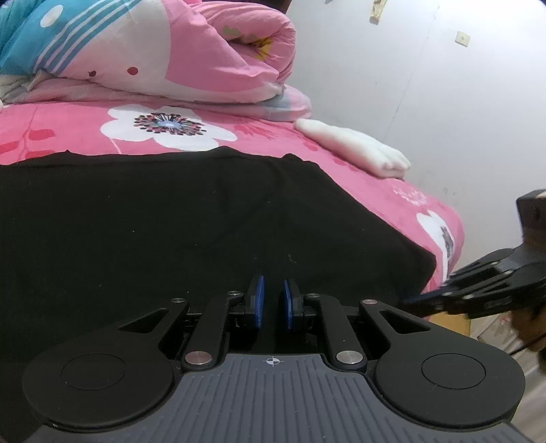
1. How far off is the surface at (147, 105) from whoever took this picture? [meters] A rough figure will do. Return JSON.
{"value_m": 0.43}
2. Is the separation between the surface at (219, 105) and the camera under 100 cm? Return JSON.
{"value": true}
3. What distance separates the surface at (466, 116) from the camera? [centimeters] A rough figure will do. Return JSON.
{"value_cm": 99}
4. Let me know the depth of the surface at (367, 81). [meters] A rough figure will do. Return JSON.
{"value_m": 1.35}
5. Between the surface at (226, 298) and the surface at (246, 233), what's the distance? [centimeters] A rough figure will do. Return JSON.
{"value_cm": 11}
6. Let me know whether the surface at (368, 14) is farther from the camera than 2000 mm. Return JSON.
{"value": false}
